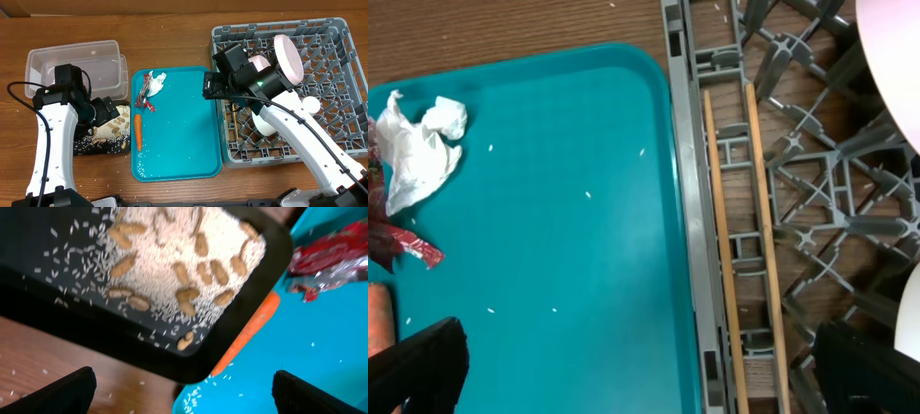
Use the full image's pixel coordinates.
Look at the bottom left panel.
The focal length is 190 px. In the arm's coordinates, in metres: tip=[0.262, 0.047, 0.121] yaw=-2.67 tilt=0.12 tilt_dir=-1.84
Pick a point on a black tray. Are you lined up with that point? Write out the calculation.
Black tray: pixel (144, 357)
Spot straight below the gripper: (174, 301)
Gap right in the image ~ -0.036 m
Gap up in the image ~ -0.067 m
Image right, in the arm's axes = (cos(yaw), sin(yaw)) = (cos(-2.67), sin(-2.67)) = (-0.891, -0.454)
Image up, in the arm's axes = (-sin(yaw), cos(yaw)) = (0.454, -0.891)
Move = gap right * image right + gap up * image up = -0.036 * (-0.891, -0.454) + (-0.067) * (0.454, -0.891) = (0.002, 0.076) m
Goal = tip + move = (0.262, 0.047) + (0.002, 0.076) = (0.264, 0.123) m
Distance to move = sqrt(0.002**2 + 0.076**2) = 0.076 m
Lined up (within 0.02 m)? 0.076 >= 0.02, so no
